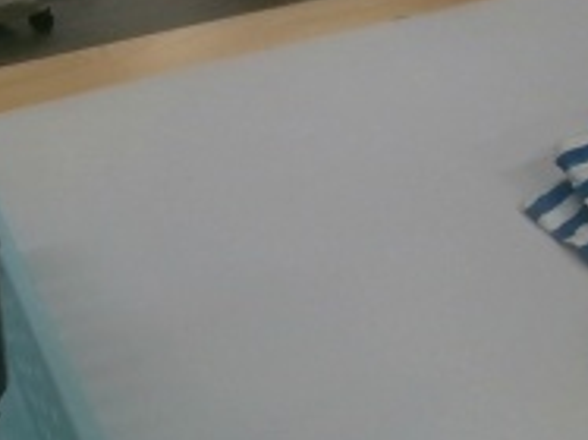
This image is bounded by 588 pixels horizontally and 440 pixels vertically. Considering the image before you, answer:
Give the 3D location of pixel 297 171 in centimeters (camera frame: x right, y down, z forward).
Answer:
(0.1, -2.6, 37.2)

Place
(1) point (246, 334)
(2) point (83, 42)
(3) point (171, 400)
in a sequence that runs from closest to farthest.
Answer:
(3) point (171, 400) < (1) point (246, 334) < (2) point (83, 42)

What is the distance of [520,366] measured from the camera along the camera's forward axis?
0.928ft

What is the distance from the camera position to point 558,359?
11.31 inches

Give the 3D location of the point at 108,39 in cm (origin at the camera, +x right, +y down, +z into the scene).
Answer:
(-48.1, -46.6, 172.6)

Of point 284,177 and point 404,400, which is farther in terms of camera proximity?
point 284,177

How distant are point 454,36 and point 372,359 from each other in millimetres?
304

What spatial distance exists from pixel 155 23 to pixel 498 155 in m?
1.564

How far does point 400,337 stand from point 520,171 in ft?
0.474

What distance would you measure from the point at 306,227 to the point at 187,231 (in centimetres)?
5.8

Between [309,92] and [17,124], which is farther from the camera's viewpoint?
[309,92]

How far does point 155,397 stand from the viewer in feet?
0.843

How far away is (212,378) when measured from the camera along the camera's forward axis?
10.46 inches

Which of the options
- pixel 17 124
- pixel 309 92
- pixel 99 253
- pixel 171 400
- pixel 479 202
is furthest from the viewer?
pixel 309 92

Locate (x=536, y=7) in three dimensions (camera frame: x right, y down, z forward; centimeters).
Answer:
(18.5, -16.4, 54.7)

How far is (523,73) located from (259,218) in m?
0.232

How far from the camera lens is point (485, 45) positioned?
494 millimetres

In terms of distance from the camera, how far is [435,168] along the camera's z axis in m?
0.381

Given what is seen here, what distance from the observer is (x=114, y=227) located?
327mm

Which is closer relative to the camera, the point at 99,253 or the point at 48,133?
the point at 99,253

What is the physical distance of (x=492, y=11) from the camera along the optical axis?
21.26 inches

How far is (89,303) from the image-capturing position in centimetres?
28.9

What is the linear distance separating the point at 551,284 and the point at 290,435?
14.4cm
